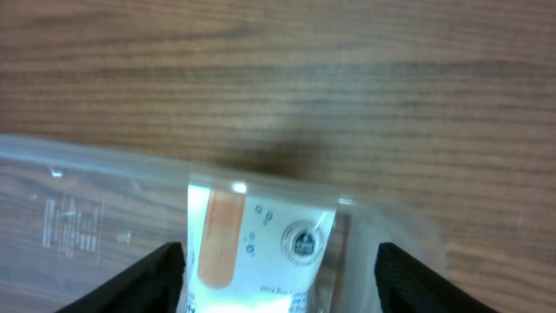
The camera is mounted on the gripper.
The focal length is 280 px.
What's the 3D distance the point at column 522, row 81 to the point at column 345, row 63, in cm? Approximately 11.0 centimetres.
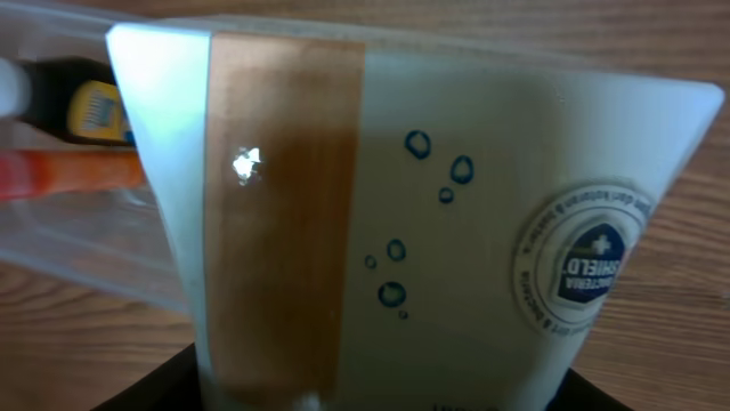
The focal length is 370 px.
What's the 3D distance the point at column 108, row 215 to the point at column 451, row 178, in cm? Approximately 33.3 centimetres.
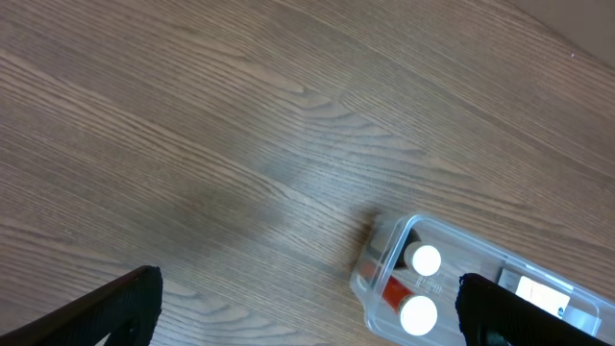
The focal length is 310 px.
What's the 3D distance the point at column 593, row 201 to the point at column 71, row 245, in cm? Approximately 71.7 centimetres.
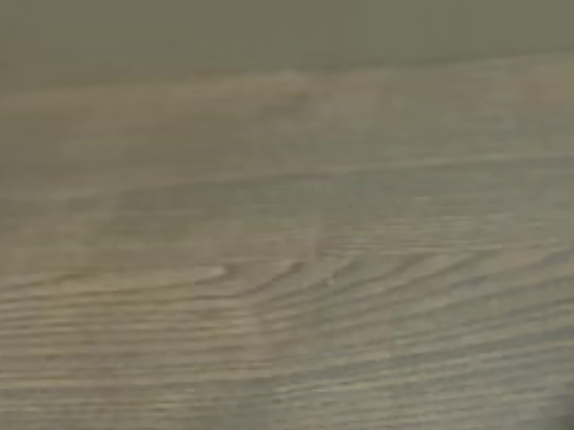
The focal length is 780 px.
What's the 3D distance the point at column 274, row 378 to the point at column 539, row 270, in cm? Approximately 14.0 centimetres.
